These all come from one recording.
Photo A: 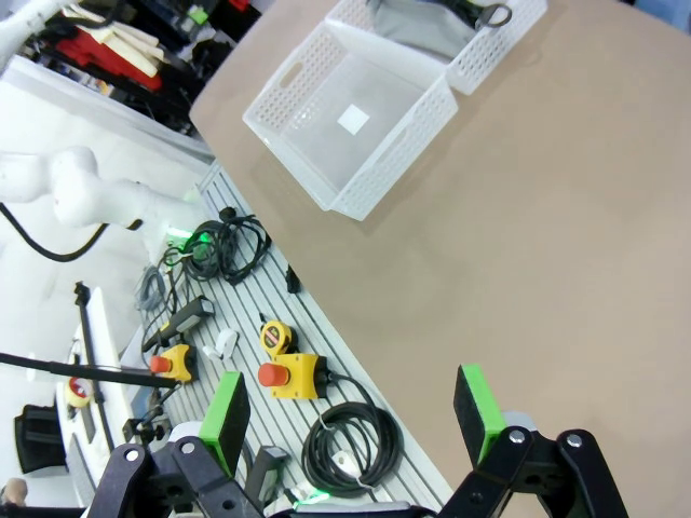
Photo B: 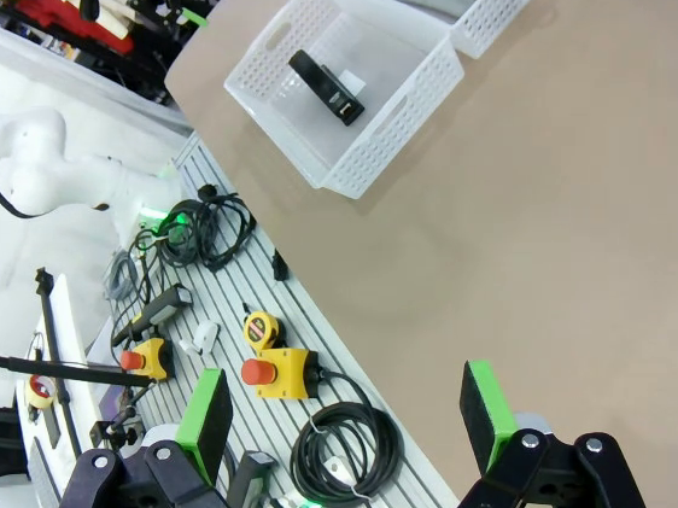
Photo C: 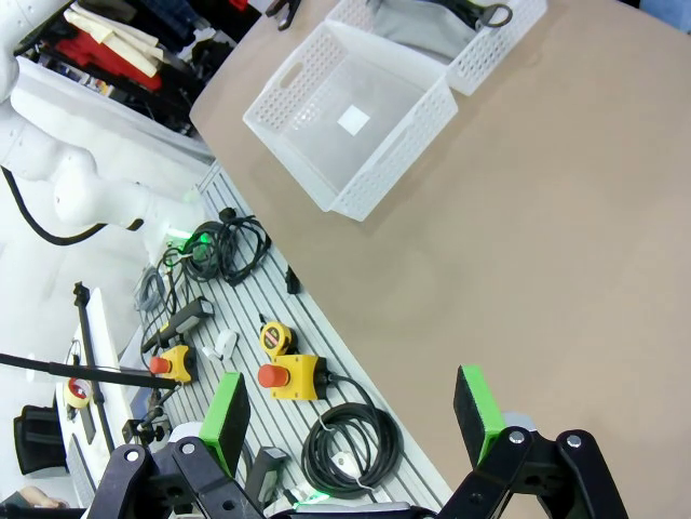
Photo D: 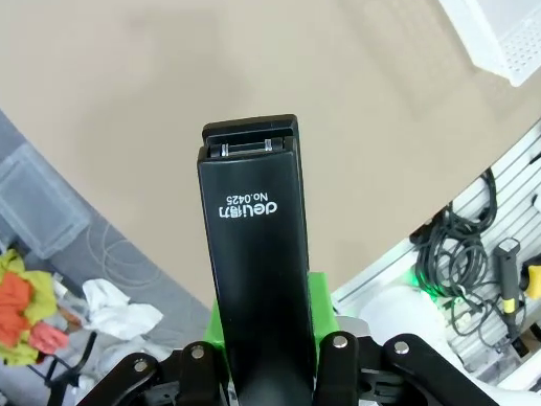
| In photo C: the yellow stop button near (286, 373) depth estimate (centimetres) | 60.5 |
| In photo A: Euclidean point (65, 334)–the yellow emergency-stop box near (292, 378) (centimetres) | 173.0 |
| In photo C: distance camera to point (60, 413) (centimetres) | 116.1 |
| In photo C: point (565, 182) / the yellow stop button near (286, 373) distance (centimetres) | 48.1 |
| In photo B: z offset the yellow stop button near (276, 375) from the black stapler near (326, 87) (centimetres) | 9.4 |
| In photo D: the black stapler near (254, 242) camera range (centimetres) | 10.1 |
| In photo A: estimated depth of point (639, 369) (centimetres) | 27.8 |
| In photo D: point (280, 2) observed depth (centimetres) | 32.0 |
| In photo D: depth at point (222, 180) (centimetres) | 9.7 |
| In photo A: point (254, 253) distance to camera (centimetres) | 81.1 |
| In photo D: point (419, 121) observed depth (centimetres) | 38.7 |
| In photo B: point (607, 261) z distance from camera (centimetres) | 33.0 |
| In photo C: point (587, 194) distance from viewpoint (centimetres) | 34.4 |
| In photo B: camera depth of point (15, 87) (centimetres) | 128.7 |
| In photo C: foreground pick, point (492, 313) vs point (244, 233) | point (492, 313) |
